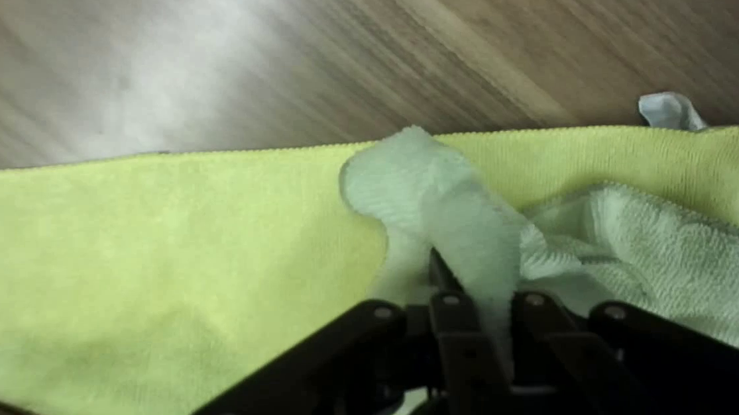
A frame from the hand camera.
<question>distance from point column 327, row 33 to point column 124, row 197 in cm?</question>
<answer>10.9 centimetres</answer>
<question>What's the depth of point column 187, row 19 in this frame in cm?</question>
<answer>20.1 centimetres</answer>
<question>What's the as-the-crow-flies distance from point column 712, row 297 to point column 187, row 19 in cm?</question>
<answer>24.3 centimetres</answer>
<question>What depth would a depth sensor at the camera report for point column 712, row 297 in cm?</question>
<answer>19.7 centimetres</answer>
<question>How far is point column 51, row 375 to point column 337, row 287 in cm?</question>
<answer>12.1 centimetres</answer>
